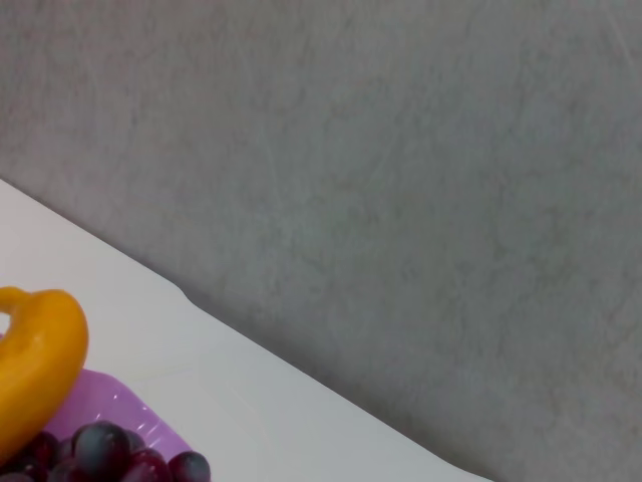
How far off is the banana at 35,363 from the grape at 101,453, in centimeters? Straight line: 5.6 centimeters.
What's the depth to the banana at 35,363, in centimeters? That's 24.3 centimeters.
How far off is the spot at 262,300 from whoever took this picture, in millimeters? It's 680 millimeters away.
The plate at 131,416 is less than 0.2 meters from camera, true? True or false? false
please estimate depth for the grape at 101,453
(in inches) Approximately 8.3 inches.
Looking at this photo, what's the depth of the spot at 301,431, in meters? Depth: 0.500 meters.
